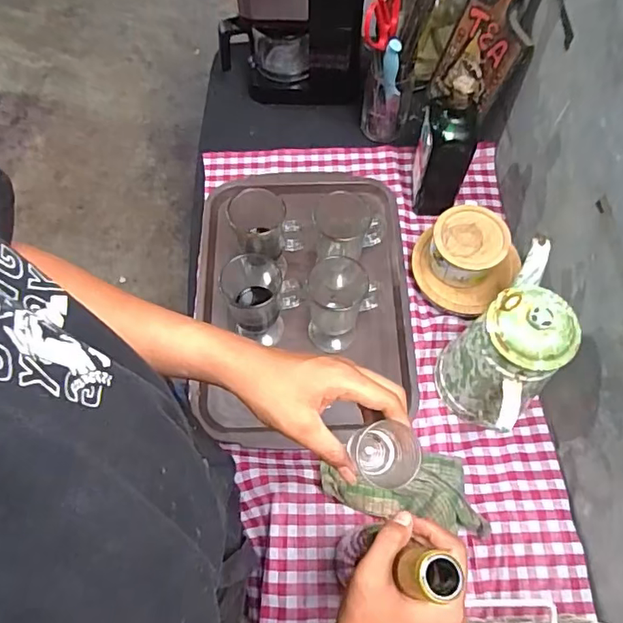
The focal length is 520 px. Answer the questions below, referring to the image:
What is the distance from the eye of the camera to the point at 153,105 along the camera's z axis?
194.2 cm

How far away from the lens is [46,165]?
179.5 cm

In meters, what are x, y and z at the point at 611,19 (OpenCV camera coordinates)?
(0.322, -0.313, 0.554)

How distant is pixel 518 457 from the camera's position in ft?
2.20

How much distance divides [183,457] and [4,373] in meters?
0.17

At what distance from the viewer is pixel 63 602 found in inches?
9.62

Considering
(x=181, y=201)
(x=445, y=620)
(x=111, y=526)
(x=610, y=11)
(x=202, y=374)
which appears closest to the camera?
(x=111, y=526)

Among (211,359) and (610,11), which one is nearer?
(211,359)

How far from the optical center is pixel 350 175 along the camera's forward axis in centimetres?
86.0

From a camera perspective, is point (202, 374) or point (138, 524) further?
point (202, 374)

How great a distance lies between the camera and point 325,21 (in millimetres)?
857

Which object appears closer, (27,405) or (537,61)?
(27,405)

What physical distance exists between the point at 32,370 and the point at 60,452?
1.65 inches

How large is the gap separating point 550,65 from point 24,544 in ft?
2.59

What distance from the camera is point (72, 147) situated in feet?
6.03

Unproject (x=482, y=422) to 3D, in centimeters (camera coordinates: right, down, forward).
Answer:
(23.3, 15.2, 70.4)

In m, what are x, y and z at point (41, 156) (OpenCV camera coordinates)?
(-0.952, -0.547, 1.821)

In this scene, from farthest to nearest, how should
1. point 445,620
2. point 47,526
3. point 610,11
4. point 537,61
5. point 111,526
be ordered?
point 537,61 > point 610,11 > point 445,620 > point 111,526 > point 47,526

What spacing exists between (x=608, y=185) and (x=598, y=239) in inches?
2.38

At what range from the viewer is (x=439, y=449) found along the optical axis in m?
0.68

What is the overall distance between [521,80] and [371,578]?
724 millimetres

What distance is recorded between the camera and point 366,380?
0.39m

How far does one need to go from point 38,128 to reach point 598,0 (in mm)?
1764
